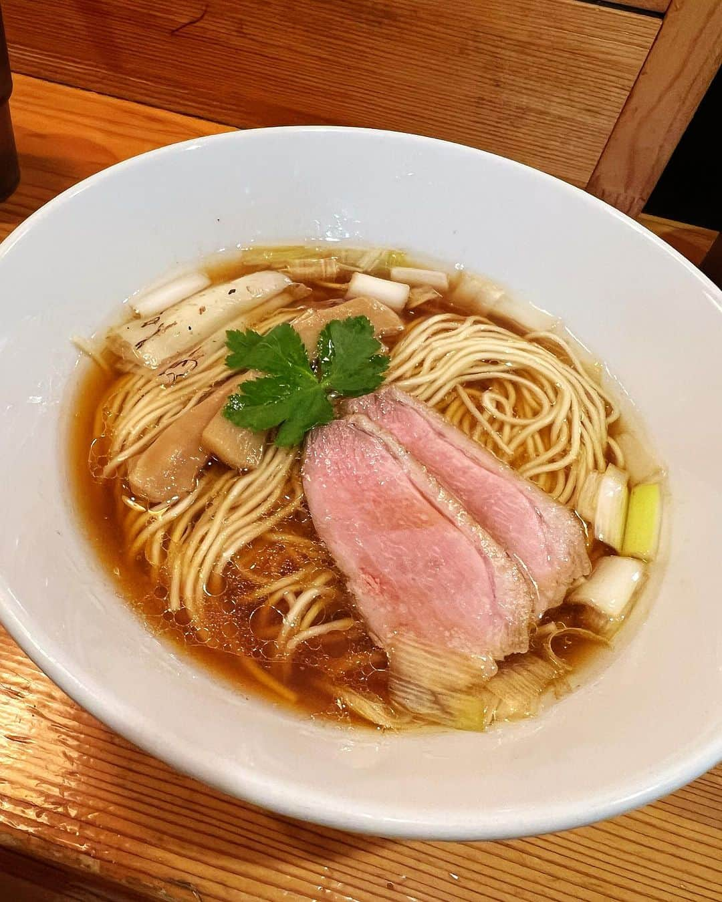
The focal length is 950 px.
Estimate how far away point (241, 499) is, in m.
0.262
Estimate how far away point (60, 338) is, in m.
0.258
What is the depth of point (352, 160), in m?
0.291
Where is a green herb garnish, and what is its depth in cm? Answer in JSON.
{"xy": [299, 378], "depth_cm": 26.5}
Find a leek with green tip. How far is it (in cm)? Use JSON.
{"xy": [642, 521], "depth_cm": 26.2}
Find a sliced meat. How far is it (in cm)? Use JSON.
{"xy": [412, 548], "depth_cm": 24.6}
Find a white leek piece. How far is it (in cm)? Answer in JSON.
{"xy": [192, 319], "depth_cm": 28.6}
